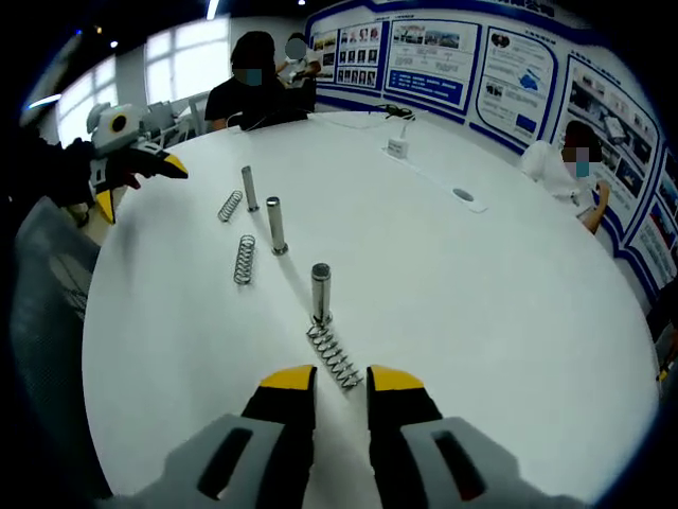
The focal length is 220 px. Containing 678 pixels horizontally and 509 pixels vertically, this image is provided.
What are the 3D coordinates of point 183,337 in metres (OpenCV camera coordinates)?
(-0.129, 0.061, 0.140)

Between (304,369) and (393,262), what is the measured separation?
144 mm

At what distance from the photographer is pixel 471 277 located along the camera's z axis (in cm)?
20.9

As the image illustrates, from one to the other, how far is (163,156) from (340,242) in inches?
10.32

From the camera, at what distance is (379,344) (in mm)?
156

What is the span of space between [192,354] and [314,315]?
0.10m

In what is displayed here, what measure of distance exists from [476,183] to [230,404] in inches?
20.58

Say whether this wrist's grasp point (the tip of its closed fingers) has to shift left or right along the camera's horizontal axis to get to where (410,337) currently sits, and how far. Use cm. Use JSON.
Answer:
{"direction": "right", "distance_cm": 4.9}

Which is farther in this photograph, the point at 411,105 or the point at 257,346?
the point at 411,105

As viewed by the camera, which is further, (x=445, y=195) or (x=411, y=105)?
(x=411, y=105)

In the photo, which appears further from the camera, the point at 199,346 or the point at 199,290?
the point at 199,290

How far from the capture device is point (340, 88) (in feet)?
9.20

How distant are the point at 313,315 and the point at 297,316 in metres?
0.01

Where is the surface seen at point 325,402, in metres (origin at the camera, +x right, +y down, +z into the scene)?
(-0.011, 0.091, 0.124)

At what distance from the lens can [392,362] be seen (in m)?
0.15

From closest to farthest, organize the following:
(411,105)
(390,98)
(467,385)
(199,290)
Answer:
(467,385), (199,290), (411,105), (390,98)

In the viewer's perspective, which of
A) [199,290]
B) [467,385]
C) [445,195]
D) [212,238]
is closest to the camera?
[467,385]

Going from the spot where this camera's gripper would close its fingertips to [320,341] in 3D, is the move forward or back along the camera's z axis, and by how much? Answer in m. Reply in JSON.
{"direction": "forward", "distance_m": 0.029}

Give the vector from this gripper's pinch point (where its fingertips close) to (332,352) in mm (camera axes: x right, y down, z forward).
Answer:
(-12, 3, 24)

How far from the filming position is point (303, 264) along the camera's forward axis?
0.20m

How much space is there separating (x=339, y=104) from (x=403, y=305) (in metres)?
3.91

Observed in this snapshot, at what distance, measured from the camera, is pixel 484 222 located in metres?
0.29

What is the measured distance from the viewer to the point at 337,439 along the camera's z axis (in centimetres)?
10.7

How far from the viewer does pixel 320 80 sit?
3.10 metres

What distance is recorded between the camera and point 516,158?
52.34 inches

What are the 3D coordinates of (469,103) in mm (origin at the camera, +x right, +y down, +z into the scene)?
(1183, -1477, 1431)

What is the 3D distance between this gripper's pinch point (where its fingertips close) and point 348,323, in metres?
0.04
